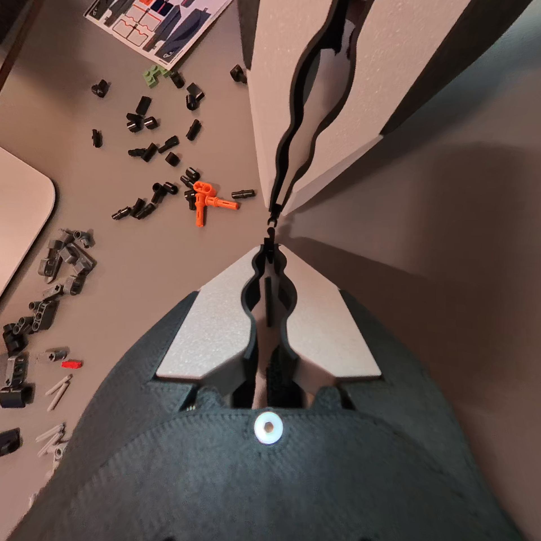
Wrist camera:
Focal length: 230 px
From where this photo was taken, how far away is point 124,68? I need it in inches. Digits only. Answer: 8.5
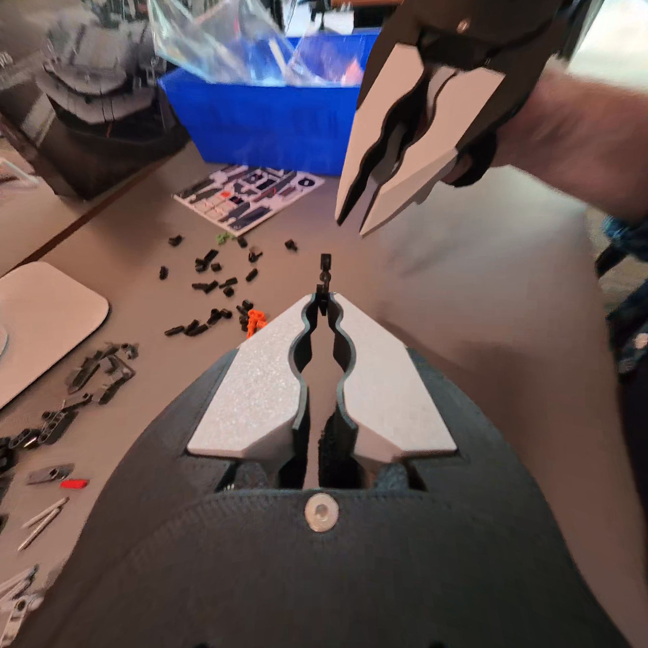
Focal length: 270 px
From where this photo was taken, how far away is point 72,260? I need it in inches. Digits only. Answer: 12.6
